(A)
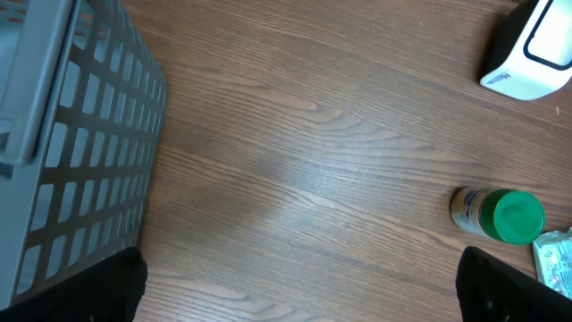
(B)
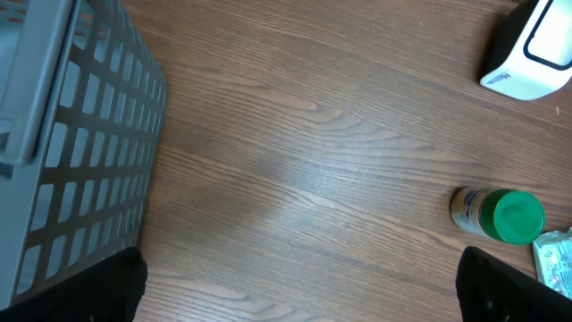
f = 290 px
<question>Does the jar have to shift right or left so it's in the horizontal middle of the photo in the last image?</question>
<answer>Left</answer>
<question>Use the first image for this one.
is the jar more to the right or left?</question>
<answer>Right</answer>
